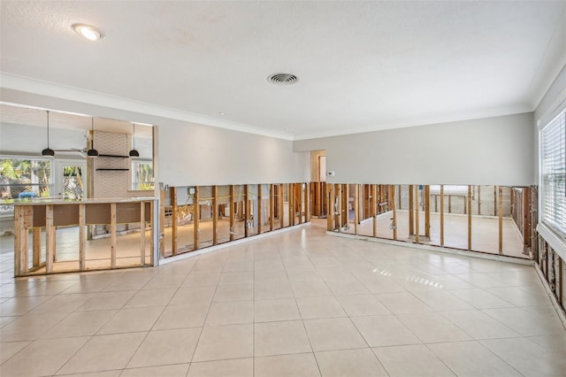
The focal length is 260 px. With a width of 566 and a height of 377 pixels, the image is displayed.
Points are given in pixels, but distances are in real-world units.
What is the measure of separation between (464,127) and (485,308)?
11.6ft

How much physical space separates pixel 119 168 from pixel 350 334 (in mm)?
7457

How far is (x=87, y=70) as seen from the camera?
2.99m

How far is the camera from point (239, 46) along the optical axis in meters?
2.44

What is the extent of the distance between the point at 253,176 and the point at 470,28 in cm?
497

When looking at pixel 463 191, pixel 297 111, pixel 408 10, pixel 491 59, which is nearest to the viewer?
pixel 408 10

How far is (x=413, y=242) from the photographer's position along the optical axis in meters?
5.64

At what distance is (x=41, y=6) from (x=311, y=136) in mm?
5870

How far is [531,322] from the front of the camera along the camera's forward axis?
261cm

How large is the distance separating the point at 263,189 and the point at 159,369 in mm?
5123

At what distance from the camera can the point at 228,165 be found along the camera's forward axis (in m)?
5.81

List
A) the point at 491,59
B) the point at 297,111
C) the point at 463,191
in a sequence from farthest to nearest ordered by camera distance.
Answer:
the point at 463,191, the point at 297,111, the point at 491,59

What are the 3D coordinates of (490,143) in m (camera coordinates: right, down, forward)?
(3.85, -0.83, 4.78)

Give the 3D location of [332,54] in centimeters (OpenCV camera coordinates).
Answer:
(50, -135, 260)

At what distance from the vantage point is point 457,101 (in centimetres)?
422

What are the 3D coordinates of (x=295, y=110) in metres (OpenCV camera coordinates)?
(0.24, -1.44, 4.74)

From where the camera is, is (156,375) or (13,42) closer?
(156,375)

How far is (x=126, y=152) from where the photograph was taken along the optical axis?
24.6ft

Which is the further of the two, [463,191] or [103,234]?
[463,191]

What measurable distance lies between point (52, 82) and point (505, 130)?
282 inches

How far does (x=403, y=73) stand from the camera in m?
3.09

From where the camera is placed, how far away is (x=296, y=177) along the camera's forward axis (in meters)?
7.77

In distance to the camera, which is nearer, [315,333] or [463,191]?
[315,333]
